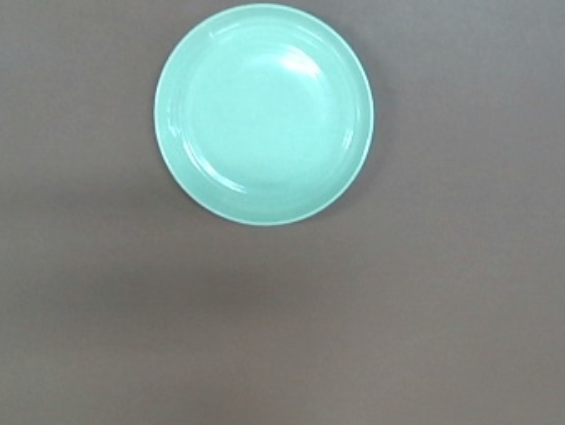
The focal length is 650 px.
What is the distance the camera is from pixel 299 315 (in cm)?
64.2

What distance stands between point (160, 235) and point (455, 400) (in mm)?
339

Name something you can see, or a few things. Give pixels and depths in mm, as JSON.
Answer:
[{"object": "green plate", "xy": [264, 112], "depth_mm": 601}]

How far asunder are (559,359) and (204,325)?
14.02 inches

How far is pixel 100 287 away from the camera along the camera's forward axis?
2.139 feet

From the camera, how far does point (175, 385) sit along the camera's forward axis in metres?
0.667

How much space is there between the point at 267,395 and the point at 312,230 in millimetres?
179

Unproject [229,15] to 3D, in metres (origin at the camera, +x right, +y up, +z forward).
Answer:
(-0.046, 0.173, 0.568)

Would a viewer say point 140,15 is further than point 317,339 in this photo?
No

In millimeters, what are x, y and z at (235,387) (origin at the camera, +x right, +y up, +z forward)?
(-47, -178, 663)

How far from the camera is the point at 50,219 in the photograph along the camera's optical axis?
0.641 metres

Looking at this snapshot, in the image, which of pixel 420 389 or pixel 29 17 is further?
pixel 420 389

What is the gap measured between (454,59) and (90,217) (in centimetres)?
37.7

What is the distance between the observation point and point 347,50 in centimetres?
56.4

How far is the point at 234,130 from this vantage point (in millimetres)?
606

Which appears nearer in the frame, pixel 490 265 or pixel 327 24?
pixel 327 24

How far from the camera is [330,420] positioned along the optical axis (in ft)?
2.174

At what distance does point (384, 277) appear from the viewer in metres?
0.628
